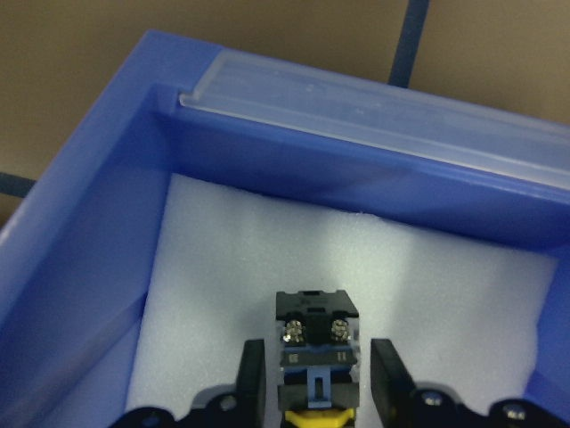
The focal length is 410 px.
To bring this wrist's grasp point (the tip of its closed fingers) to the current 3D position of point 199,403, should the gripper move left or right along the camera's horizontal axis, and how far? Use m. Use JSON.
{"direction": "left", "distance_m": 0.038}

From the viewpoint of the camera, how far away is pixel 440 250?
19.0cm

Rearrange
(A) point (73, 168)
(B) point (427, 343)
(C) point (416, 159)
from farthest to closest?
1. (B) point (427, 343)
2. (C) point (416, 159)
3. (A) point (73, 168)

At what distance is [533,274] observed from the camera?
19.1 cm

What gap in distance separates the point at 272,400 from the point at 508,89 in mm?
189

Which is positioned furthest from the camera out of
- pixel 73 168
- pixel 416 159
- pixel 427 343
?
pixel 427 343

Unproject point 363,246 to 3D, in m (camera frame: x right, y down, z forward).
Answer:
(0.035, 0.015, 0.188)

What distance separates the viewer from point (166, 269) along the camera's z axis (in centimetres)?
18.6

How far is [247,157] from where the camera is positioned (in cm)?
16.0

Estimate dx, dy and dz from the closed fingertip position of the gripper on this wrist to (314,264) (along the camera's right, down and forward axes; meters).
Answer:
(0.001, -0.035, 0.028)

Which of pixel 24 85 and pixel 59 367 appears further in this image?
pixel 24 85

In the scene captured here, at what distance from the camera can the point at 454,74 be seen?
207 millimetres

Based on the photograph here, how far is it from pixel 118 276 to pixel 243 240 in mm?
58

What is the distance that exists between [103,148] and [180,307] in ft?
0.308

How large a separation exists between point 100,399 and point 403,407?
11.1 centimetres

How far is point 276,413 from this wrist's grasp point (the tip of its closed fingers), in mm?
44

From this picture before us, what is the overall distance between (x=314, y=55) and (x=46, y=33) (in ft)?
0.422

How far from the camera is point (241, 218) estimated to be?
0.185 meters

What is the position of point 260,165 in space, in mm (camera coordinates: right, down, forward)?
(-10, -19, 165)

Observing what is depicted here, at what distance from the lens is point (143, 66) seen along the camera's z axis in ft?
0.467

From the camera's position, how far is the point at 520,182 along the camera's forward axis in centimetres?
14.8

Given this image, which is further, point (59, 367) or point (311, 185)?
point (311, 185)

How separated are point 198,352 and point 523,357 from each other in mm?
152

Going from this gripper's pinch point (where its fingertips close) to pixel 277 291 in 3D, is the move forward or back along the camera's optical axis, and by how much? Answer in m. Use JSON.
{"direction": "forward", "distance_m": 0.029}

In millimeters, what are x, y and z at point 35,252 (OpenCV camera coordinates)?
(-56, 9, 93)

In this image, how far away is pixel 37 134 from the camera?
0.654ft
